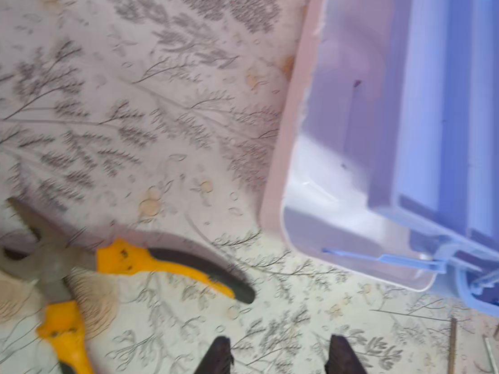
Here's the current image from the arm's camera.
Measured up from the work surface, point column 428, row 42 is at 11 centimetres.
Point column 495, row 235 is 12 centimetres above the work surface.
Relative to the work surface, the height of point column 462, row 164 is 13 centimetres.
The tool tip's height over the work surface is 14 centimetres.
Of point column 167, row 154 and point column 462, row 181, point column 462, row 181 is higher.
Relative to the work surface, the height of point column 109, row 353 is 0 centimetres.
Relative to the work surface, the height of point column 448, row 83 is 12 centimetres.
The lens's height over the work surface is 23 centimetres.
